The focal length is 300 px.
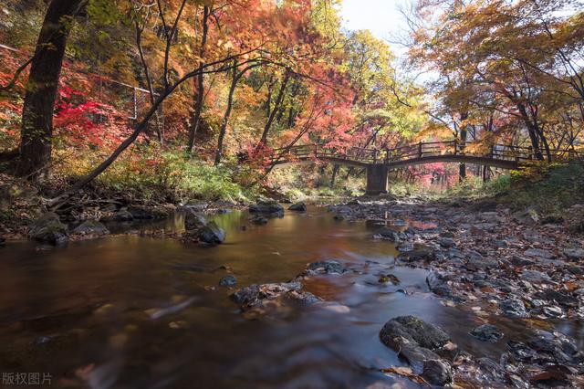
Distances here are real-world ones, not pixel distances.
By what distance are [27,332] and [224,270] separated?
6.98 feet

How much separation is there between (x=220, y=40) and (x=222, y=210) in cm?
573

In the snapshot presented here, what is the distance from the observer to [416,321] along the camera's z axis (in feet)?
8.56

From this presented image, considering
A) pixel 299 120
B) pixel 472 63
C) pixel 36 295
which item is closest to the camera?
pixel 36 295

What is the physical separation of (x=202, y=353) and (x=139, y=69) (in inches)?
687

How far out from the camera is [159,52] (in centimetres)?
1056

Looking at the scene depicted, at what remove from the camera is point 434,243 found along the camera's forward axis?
634 cm

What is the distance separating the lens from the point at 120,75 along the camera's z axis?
44.9 ft

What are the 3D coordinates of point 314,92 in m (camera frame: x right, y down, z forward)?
(1.16, -5.30, 15.86)

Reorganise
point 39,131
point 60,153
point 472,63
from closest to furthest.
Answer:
point 39,131 → point 60,153 → point 472,63

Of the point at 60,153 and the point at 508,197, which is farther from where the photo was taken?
the point at 508,197

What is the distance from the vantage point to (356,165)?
72.3 feet

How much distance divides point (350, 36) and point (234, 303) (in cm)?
2658

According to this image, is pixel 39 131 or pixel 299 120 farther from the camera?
pixel 299 120

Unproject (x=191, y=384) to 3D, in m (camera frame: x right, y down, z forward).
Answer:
(-0.64, 1.21, 1.94)

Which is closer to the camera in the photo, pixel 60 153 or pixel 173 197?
pixel 60 153

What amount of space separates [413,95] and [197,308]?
17.8m

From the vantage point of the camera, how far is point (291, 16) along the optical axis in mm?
8312

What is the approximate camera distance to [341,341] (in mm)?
2561

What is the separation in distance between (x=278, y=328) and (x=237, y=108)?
55.5ft

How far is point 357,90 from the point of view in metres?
23.1

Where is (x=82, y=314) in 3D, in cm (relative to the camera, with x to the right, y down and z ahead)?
(-189, 108, 275)

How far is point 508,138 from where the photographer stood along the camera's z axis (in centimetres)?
1636
